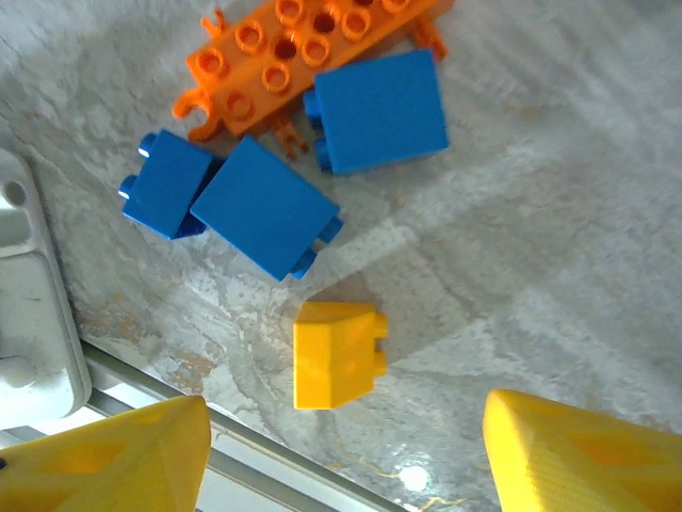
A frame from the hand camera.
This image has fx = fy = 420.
Can you measure the yellow lego at pixel column 336, row 355 to point column 391, row 37, in centimetres? 11.3
What's the range from the camera to point column 246, row 19, in centimetres? 14.0
does point column 29, row 397 exceed 8 cm in distance from the camera Yes
Answer this for the image: the yellow lego at pixel column 336, row 355 closer to the camera than point column 335, row 275? Yes
Quick one: depth of point column 391, row 37, in centimetres? 14.7
